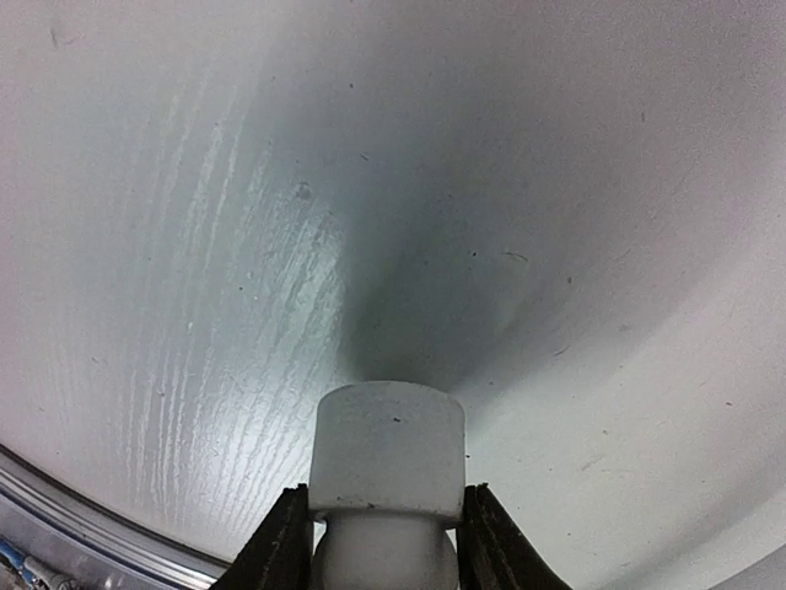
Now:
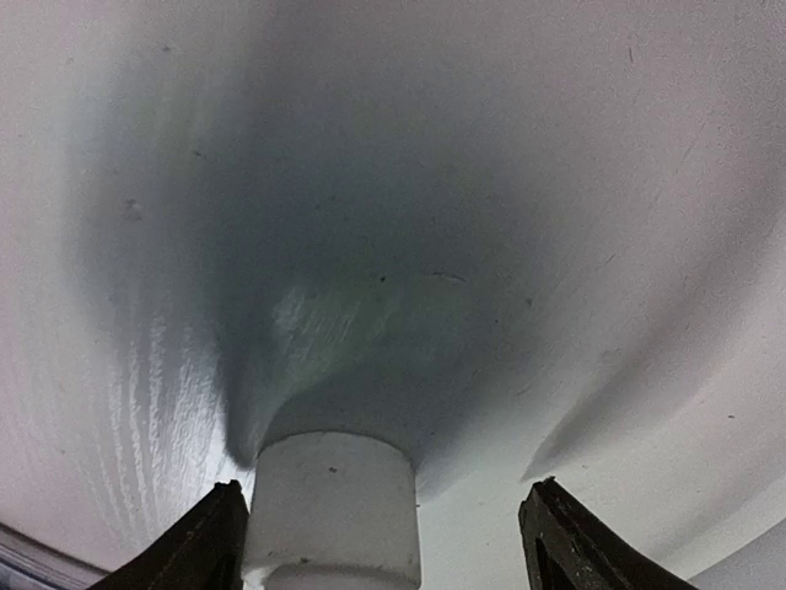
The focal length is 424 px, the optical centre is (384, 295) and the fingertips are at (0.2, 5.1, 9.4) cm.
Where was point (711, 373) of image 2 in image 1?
[707, 356]
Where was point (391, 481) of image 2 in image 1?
[447, 430]
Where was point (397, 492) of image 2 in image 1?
[452, 441]
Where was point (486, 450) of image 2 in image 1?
[529, 402]
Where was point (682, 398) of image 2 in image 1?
[684, 376]
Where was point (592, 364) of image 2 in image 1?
[613, 334]
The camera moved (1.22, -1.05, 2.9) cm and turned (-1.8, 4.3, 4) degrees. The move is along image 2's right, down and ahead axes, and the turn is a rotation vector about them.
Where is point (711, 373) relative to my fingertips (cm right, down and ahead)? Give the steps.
Same point in image 1: (707, 356)
Lens distortion: too large to triangulate
Depth ≈ 8.2 cm
Right of the camera ≈ 8.1 cm
Down from the camera ≈ 1.9 cm
From the fingertips = (right, down, depth) - fingertips = (8.1, 1.9, 8.2) - (0.2, 5.1, 9.4) = (7.9, -3.2, -1.2) cm
Between the fingers? no
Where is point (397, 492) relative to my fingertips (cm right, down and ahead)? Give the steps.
Same point in image 1: (452, 441)
Lens distortion: too large to triangulate
Depth ≈ 8.0 cm
Right of the camera ≈ 0.3 cm
Down from the camera ≈ 4.0 cm
From the fingertips = (right, down, depth) - fingertips = (0.3, 4.0, 8.0) - (0.2, 5.1, 9.4) = (0.1, -1.1, -1.4) cm
Between the fingers? maybe
